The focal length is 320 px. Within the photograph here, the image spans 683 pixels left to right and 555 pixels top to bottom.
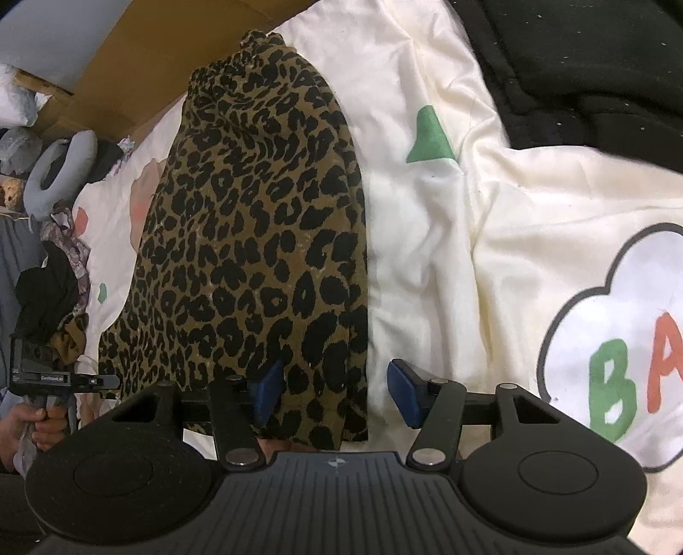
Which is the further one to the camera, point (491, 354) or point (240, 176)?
point (240, 176)

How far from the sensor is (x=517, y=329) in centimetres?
12.3

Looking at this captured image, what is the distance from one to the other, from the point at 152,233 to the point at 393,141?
0.855 feet

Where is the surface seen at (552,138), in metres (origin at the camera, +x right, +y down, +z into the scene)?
(0.106, -0.082, 0.124)

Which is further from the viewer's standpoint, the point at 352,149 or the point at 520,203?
the point at 352,149

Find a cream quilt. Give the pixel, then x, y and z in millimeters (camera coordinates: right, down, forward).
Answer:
[427, 239], at (39, -28, 152)

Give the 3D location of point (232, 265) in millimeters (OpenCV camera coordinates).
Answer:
(-81, -22, 210)

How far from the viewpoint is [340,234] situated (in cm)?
16.6

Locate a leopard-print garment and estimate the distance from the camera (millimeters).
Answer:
[256,239], 200 millimeters

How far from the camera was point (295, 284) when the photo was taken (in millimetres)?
177

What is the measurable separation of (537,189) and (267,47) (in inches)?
10.75

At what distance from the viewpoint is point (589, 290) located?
0.106m

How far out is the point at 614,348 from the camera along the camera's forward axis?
95 millimetres

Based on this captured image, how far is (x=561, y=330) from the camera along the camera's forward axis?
0.365 feet

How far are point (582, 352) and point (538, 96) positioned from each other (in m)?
0.132

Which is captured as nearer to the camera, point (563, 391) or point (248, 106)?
point (563, 391)

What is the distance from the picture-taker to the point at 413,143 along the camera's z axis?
169 mm

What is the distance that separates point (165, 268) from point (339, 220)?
0.192m

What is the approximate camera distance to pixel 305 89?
0.196 meters
